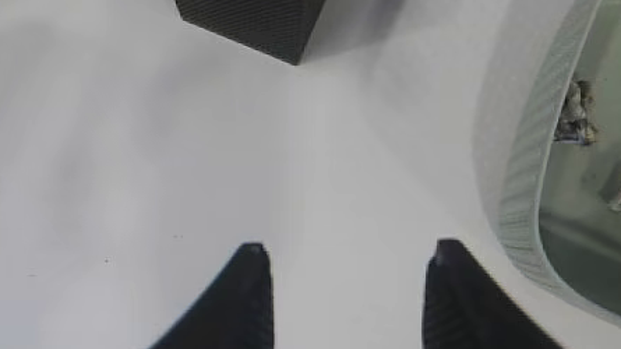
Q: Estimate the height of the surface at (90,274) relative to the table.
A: 0.0 cm
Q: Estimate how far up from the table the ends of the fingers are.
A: 25.1 cm
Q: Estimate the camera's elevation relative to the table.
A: 37.4 cm
